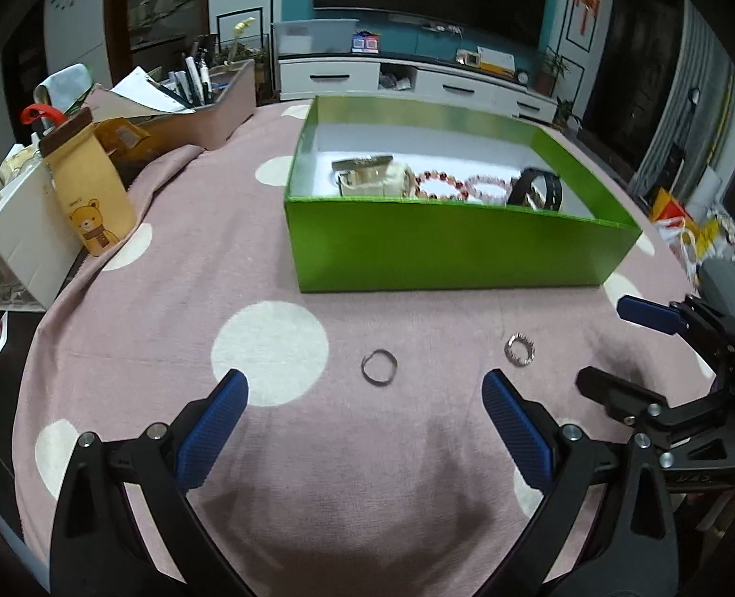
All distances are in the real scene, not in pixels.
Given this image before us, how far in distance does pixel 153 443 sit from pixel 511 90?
7.568 ft

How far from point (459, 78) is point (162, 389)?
206.2 centimetres

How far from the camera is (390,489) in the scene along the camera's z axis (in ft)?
0.40

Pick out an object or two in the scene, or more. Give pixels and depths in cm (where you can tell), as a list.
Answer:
- beaded ring (519, 353)
- green box (457, 244): 16.0 cm
- white box (23, 244)
- yellow bear bottle (88, 187)
- plain dark ring (380, 366)

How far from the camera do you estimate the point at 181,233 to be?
21.5cm

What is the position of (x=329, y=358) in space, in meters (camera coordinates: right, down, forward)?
(-0.021, 0.034, 0.163)

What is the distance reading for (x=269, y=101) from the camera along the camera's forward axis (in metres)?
1.47

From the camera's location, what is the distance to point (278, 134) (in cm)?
34.0

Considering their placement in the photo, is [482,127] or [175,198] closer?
[175,198]

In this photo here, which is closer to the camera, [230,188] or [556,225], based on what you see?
[556,225]

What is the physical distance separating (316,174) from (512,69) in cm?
234.9

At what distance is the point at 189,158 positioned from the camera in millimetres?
284

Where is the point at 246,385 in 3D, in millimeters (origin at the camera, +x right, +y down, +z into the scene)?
(-49, 36, 108)

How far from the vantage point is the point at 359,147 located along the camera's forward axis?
299 mm

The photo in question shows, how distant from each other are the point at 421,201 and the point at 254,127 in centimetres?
36.5

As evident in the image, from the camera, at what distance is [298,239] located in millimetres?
148

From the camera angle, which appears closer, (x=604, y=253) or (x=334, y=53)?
(x=604, y=253)

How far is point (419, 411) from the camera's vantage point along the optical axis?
0.15m
